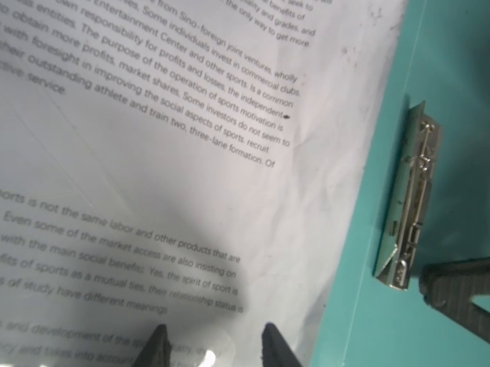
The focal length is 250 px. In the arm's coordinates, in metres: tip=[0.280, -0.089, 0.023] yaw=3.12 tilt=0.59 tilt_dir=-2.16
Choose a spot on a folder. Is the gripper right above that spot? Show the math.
Folder: pixel (489, 92)
Where the gripper would land: (203, 325)
Error right in the picture ≈ 0.204 m
Error up in the picture ≈ 0.120 m
Picture right, in the arm's axes = (cos(yaw), sin(yaw)) = (cos(3.12), sin(3.12)) = (-1.000, 0.022)
Picture up, in the arm's axes = (-sin(yaw), cos(yaw)) = (-0.022, -1.000)
Move = error right × picture right + error up × picture up = 0.204 × (-1.000, 0.022) + 0.120 × (-0.022, -1.000) = (-0.207, -0.116) m
New position = tip + move = (0.280, -0.089) + (-0.207, -0.116) = (0.073, -0.205) m
Distance to move = √((-0.207)² + (-0.116)²) = 0.237 m
Lined up (within 0.02 m)? 0.237 ≥ 0.02, so no
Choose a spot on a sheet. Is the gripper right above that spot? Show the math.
Sheet: pixel (91, 130)
Where the gripper would land: (203, 325)
Error right in the picture ≈ -0.043 m
Error up in the picture ≈ 0.074 m
Picture right, in the arm's axes = (cos(yaw), sin(yaw)) = (cos(3.12), sin(3.12)) = (-1.000, 0.022)
Picture up, in the arm's axes = (-sin(yaw), cos(yaw)) = (-0.022, -1.000)
Move = error right × picture right + error up × picture up = -0.043 × (-1.000, 0.022) + 0.074 × (-0.022, -1.000) = (0.041, -0.075) m
New position = tip + move = (0.280, -0.089) + (0.041, -0.075) = (0.321, -0.164) m
Distance to move = √(0.041² + (-0.075)²) = 0.085 m
Lined up (within 0.02 m)? 0.085 ≥ 0.02, so no
